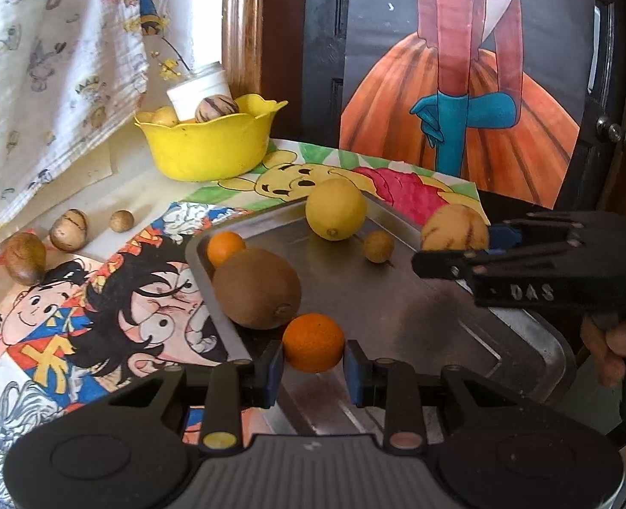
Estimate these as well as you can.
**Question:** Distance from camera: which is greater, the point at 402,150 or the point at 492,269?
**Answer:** the point at 402,150

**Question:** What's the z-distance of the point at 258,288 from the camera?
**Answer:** approximately 7.5 in

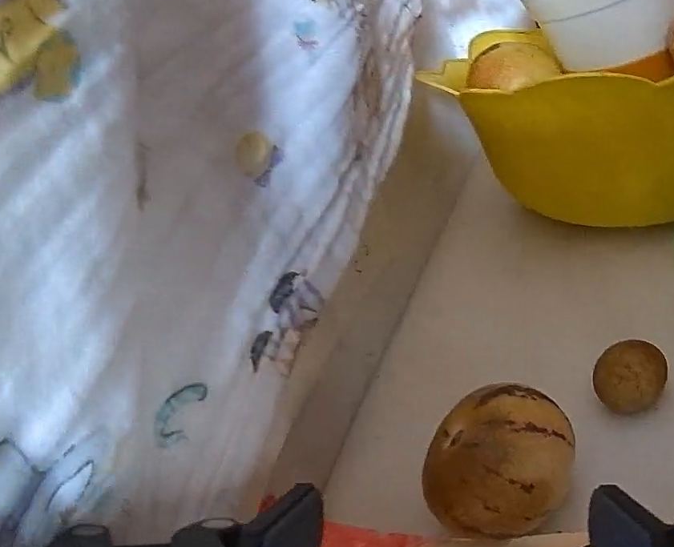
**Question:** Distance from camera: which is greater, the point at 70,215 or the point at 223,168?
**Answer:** the point at 223,168

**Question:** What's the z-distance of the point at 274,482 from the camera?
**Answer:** approximately 7.9 in

